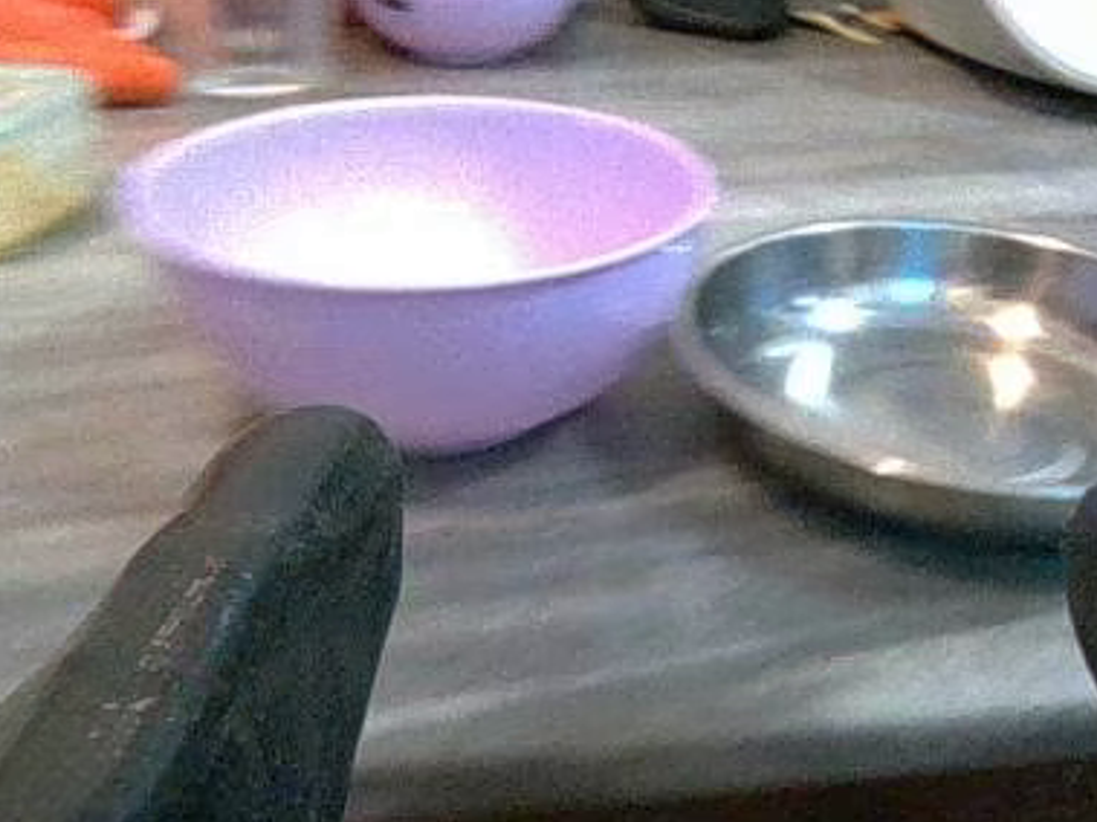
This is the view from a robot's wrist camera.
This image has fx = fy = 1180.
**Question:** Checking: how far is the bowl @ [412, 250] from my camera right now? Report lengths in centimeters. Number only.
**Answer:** 34.4

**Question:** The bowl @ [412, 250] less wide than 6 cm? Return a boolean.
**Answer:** False

